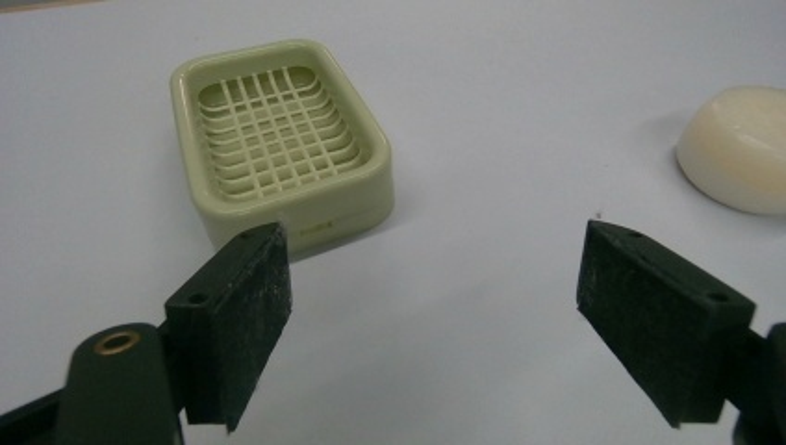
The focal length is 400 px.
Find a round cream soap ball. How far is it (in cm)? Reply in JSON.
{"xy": [733, 141], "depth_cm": 18.3}
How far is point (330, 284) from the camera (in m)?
0.169
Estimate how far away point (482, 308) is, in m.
0.163
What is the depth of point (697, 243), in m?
0.185
